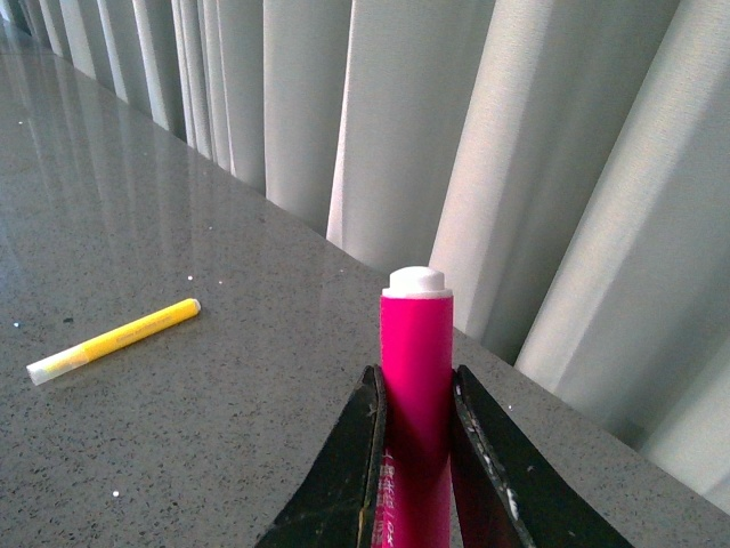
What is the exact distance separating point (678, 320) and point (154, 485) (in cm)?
37.6

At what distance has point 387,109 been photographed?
0.42m

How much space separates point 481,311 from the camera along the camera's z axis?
0.44 meters

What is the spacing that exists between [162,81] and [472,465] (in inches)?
31.94

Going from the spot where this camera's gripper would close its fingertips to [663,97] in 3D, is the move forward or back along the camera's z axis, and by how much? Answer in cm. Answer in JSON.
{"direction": "forward", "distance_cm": 15.5}

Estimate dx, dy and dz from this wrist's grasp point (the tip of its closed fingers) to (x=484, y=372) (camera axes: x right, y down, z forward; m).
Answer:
(0.097, 0.060, 0.302)

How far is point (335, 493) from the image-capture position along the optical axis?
2.49 inches

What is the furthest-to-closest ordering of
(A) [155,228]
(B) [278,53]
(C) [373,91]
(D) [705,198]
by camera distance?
(A) [155,228], (B) [278,53], (C) [373,91], (D) [705,198]

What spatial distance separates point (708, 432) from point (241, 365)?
353 millimetres

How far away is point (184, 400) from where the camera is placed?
33.7 cm

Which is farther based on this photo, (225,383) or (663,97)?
(225,383)

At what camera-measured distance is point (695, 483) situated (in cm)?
33.4

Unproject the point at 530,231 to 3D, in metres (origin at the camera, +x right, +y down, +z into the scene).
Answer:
(0.144, -0.042, 0.396)

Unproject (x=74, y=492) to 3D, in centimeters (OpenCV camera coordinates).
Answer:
(-17.6, 12.9, 27.2)

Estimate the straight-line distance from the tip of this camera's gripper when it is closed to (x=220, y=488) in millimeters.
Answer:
236

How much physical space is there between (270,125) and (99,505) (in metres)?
0.42

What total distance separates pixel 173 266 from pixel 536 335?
36.1cm

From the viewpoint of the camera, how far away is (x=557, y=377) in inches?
15.24

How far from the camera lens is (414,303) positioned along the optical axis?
0.288ft

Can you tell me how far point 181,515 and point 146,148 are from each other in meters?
0.62

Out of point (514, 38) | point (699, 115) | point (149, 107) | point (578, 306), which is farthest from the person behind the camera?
point (149, 107)

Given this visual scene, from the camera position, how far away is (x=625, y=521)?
30.2cm

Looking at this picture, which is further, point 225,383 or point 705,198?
point 225,383

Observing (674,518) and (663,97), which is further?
(674,518)

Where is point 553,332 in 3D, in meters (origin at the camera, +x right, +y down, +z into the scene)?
(0.154, 0.044, 0.372)

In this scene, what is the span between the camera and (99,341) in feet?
1.16

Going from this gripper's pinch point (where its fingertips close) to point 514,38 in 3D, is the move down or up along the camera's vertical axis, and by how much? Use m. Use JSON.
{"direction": "up", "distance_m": 0.181}
